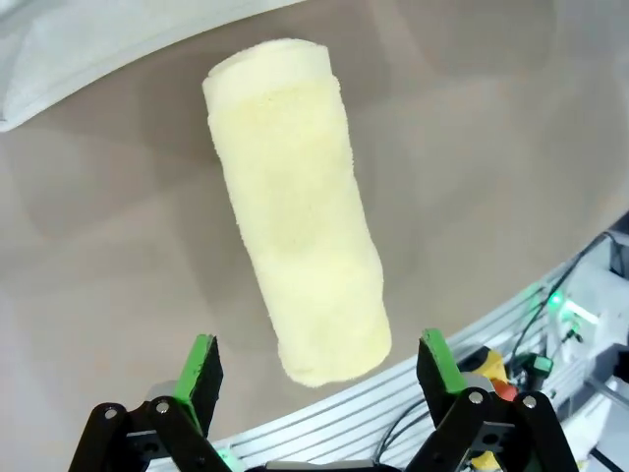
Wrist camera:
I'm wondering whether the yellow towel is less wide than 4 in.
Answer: yes
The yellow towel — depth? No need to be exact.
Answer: 8 in
